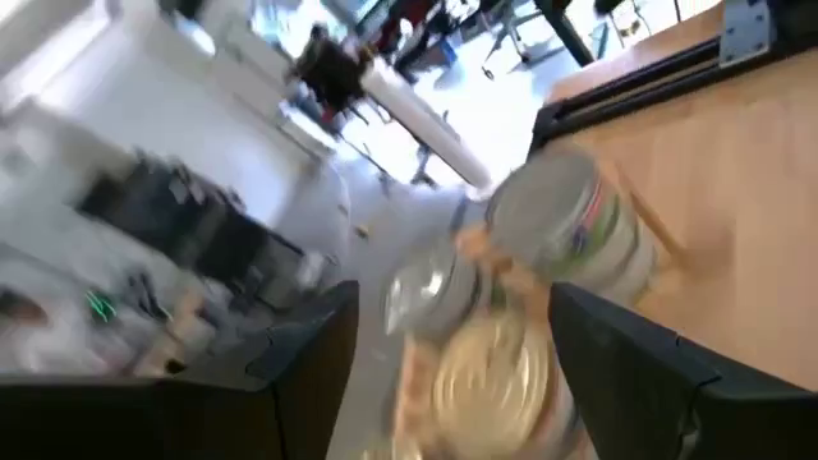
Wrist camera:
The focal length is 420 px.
Give me the fingertip distance to the tins at (x=561, y=237).
A. 19 centimeters
B. 29 centimeters
C. 66 centimeters
D. 44 centimeters
-> A
